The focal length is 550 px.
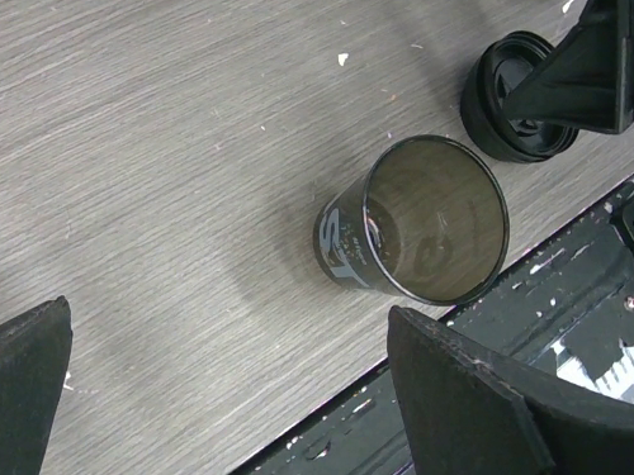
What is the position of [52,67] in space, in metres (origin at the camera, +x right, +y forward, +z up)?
(-0.156, 0.305, 0.101)

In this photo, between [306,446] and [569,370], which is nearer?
[306,446]

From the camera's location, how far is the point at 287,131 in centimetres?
36.6

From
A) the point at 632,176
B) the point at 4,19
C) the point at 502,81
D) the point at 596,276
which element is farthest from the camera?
the point at 632,176

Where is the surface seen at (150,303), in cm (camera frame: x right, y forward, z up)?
(-9.8, 31.1, -3.9)

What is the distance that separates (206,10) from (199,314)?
0.649ft

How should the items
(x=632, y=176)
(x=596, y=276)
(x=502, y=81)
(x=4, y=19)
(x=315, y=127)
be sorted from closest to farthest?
(x=4, y=19), (x=315, y=127), (x=502, y=81), (x=596, y=276), (x=632, y=176)

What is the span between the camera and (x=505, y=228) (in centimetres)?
30.7

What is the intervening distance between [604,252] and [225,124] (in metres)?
0.323

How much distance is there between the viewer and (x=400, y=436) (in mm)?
369

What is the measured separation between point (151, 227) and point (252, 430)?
0.137 metres

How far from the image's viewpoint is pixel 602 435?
0.223 ft

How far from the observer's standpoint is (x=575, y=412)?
0.079 meters

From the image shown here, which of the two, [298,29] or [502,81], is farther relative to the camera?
[502,81]

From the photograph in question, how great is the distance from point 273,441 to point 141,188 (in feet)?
0.575

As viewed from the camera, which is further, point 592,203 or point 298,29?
point 592,203

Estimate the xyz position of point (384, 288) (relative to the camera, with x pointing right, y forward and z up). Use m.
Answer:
(0.033, 0.289, -0.026)

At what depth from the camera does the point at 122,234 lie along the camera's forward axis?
1.016 ft

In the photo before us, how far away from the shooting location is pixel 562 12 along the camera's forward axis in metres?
0.495

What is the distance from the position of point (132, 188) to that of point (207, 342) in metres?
0.103

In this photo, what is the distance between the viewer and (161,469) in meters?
0.301

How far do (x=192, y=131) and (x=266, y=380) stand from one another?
6.39 inches

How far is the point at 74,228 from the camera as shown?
29.8cm
